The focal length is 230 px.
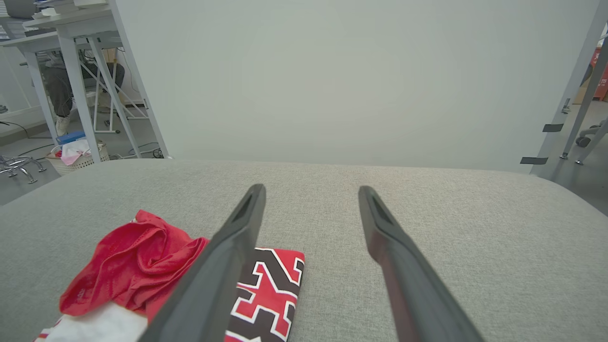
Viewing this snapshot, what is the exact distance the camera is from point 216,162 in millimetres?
526

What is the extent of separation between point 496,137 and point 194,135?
2.997ft

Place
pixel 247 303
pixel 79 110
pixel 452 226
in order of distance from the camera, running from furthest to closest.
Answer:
1. pixel 79 110
2. pixel 452 226
3. pixel 247 303

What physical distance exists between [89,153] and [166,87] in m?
0.985

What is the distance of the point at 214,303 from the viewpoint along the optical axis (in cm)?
6.2

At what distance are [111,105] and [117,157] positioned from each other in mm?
1045

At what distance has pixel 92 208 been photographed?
14.98 inches

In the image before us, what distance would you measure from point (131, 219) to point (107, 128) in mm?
2623

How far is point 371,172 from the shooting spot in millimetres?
448

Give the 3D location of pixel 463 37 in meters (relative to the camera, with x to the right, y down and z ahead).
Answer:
(0.366, -0.302, 0.515)

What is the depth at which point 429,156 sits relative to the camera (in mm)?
663

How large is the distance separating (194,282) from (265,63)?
2.189ft

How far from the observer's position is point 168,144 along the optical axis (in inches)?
34.30

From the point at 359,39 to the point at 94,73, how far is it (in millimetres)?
2785

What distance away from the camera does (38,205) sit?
40.9cm

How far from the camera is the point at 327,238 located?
0.288 metres

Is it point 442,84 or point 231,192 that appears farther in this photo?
point 442,84

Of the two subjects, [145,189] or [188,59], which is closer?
[145,189]

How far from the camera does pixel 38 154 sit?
1870mm

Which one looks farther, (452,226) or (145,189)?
(145,189)

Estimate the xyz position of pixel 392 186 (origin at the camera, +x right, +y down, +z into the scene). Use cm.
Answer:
(15.1, 2.7, 39.0)

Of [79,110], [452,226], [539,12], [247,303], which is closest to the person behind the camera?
[247,303]

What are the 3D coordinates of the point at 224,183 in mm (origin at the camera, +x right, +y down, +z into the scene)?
(-140, 24, 424)
